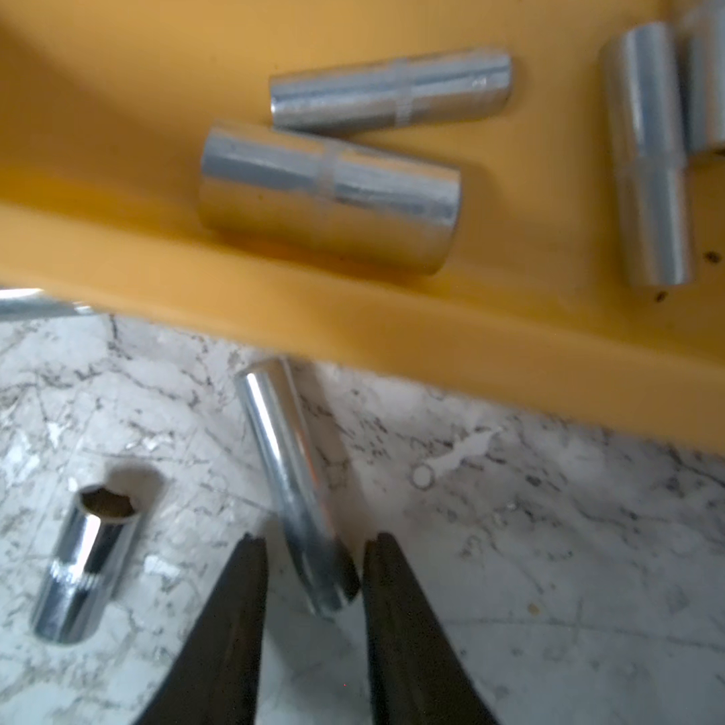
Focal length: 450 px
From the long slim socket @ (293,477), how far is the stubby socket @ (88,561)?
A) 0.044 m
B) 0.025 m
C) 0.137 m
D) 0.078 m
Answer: A
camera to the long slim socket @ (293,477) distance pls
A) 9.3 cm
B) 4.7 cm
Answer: A
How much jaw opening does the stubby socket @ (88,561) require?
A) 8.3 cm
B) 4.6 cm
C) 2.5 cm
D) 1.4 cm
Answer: D
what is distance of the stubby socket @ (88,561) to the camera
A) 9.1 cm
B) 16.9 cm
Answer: A
